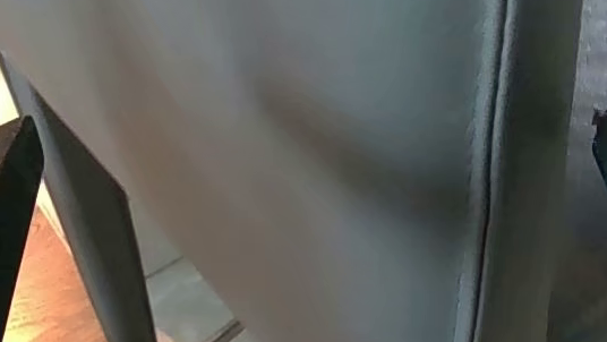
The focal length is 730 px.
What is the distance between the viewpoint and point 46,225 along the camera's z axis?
101.7 cm

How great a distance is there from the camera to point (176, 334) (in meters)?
0.883

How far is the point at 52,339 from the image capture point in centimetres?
88.3

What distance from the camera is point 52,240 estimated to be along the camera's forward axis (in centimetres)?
99.5

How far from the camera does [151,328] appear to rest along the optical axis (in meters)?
0.686
